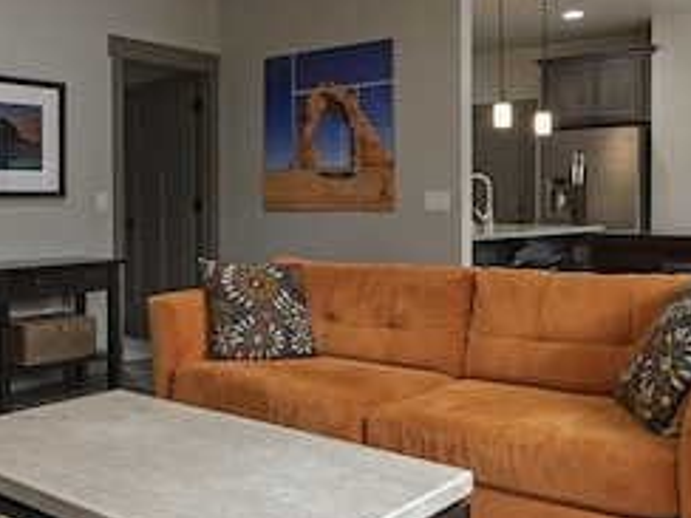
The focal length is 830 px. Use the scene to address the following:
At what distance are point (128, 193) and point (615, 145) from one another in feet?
15.2

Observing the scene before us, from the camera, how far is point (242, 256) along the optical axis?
5.97 metres

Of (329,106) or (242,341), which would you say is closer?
(242,341)

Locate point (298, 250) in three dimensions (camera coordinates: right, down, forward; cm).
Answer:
(-34, -7, 567)

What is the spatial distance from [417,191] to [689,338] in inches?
107

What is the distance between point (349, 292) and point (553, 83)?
515 centimetres

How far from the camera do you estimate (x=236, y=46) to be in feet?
19.4

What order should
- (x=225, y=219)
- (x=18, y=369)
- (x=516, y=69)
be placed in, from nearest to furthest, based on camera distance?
(x=18, y=369)
(x=225, y=219)
(x=516, y=69)

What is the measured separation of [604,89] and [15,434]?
6.87m

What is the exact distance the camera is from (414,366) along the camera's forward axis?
11.2 feet

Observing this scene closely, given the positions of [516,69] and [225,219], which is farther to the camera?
[516,69]

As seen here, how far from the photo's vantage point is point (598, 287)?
3100 millimetres

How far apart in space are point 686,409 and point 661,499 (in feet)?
0.82

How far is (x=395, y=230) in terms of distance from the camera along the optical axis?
5197mm

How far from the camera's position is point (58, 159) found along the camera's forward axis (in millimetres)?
4996

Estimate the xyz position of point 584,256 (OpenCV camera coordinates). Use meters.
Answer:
(1.99, -0.04, 7.22)

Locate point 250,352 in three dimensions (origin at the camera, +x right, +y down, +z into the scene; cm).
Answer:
(-41, 38, 345)

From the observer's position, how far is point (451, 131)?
4.90 metres

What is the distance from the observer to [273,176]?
574 centimetres

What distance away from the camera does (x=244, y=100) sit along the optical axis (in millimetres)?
5892

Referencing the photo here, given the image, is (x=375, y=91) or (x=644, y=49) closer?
(x=375, y=91)

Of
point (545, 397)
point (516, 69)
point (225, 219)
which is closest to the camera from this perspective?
point (545, 397)

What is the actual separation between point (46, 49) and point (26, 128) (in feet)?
1.72
